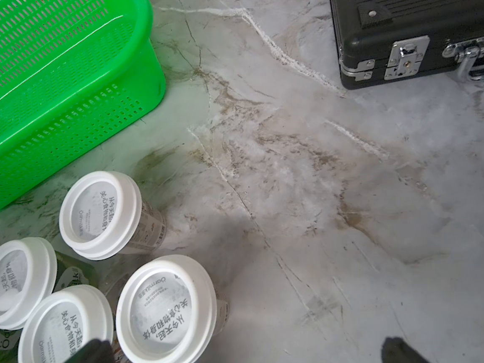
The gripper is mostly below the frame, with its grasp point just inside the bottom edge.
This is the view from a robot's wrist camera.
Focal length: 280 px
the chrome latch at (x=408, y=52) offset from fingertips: Right by 5.2 inches, up by 3.1 inches, forward by 7.8 inches.
